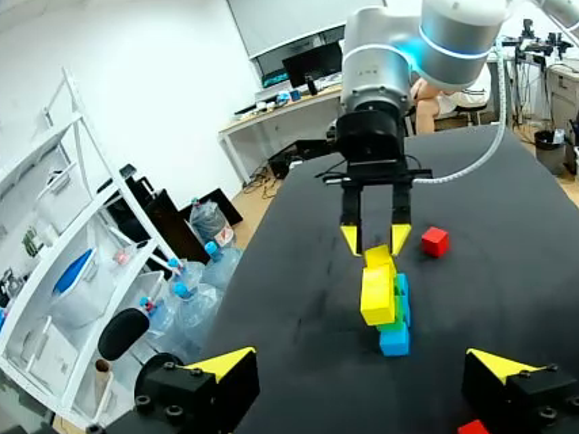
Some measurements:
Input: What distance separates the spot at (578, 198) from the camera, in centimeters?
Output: 108.0 cm
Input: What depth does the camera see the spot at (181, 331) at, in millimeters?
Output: 1238 mm
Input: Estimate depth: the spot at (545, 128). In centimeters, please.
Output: 166.2 cm
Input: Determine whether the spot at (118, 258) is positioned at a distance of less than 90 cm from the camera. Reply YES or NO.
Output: NO
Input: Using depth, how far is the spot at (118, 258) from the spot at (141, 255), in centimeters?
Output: 21.7 cm
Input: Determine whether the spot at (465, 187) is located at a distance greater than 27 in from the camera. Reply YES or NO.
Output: NO
